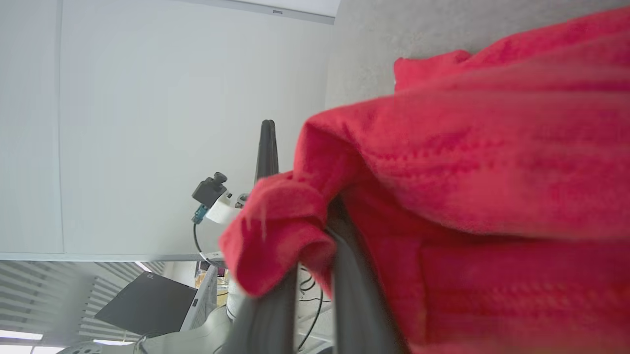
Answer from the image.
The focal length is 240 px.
[request] Range to the point at x=275, y=44?
[reply] It's roughly 29.7 inches from the lens.
[request] What's the distance to the point at x=69, y=106 from the camera position?
[reply] Looks like 26.6 inches.
[request] For this image, determine the depth of the point at x=142, y=57.
[reply] Approximately 27.1 inches.
[request] Does the gap between the lens and the point at x=110, y=82 exceed 39 inches?
[reply] No.
[request] The point at x=140, y=116 is how far from the camera?
[reply] 28.4 inches.
[request] Estimate the camera's range to the point at x=182, y=164.
[reply] 30.2 inches, roughly.
[request] Please compute the straight-line distance between the point at x=52, y=63 and the point at x=142, y=57.
[reply] The distance is about 9.9 inches.
[request] What depth does the camera see the point at x=52, y=63 at?
[reply] That's 25.3 inches.
